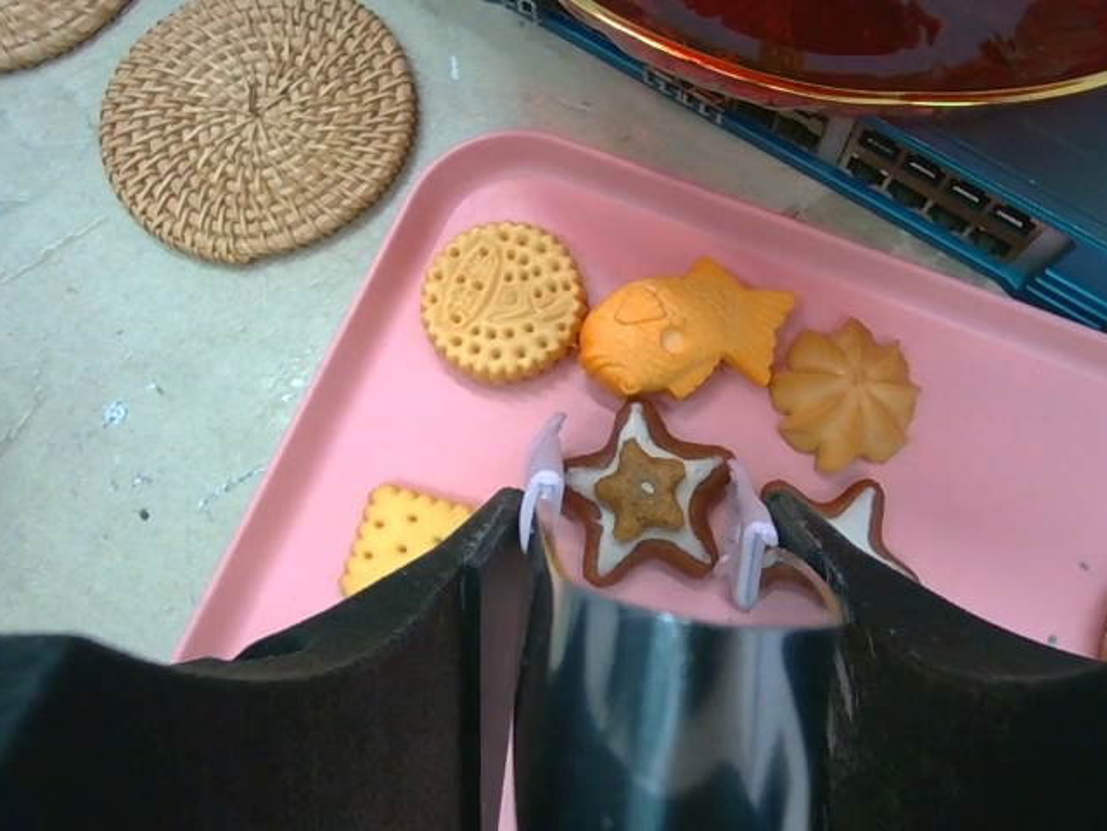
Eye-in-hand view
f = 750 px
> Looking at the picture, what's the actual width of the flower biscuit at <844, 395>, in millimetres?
Around 39mm.
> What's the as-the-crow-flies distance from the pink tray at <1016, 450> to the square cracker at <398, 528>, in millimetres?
Around 177mm.
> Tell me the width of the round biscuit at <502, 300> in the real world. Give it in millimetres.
Around 47mm.
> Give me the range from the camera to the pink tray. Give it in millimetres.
Around 218mm.
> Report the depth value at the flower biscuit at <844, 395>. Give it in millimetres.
Around 212mm.
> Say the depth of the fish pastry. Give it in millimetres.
Around 209mm.
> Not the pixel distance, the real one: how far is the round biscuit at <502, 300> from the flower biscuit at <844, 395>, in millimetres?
Around 102mm.
